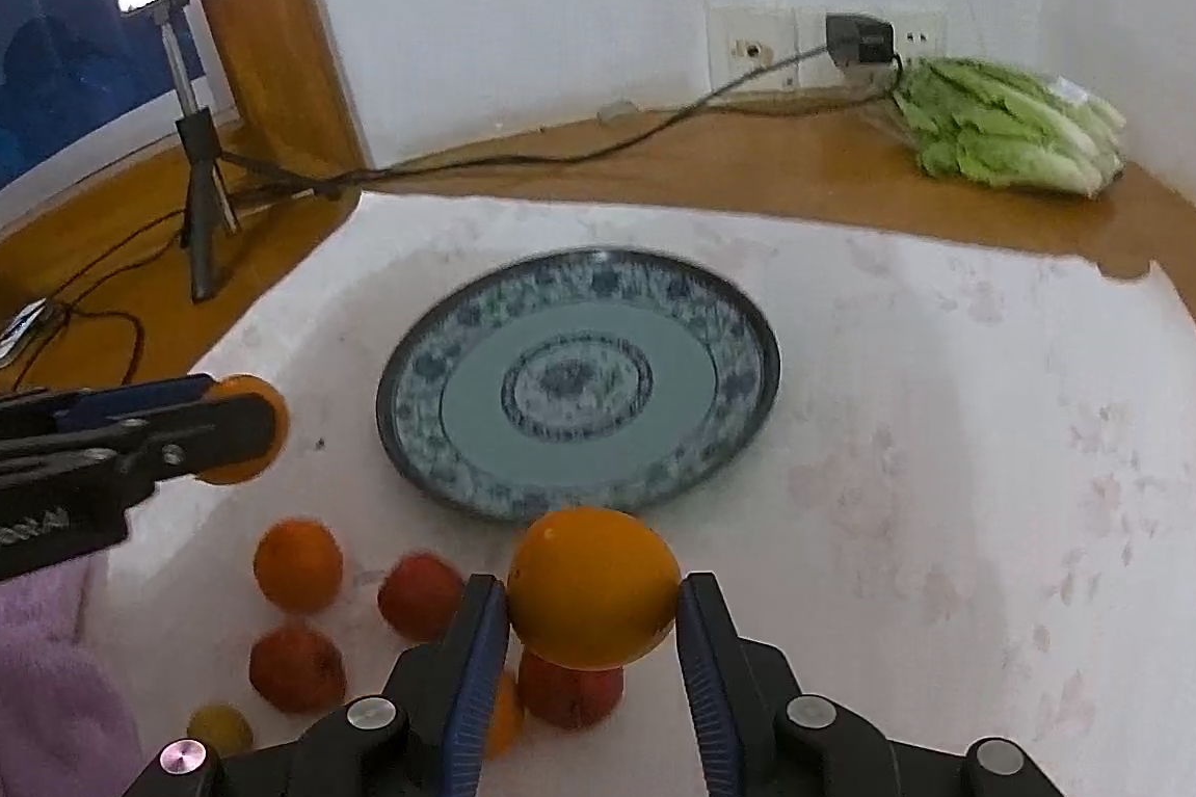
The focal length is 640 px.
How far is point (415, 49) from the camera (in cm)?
46.7
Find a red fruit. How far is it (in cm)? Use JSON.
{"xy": [568, 698], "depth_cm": 17.1}
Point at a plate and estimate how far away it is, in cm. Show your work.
Position in the image: (603, 379)
Opposite edges: (377, 403), (778, 363)
Span in pixels = √((778 − 377)² + (403 − 363)²) = 403 px
Real span ≈ 17.5 cm
Distance = focal length × real span ÷ span in pixels = 640 × 17.5 ÷ 403 = 27.8 cm
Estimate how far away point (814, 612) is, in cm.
20.2
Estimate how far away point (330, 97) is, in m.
0.47
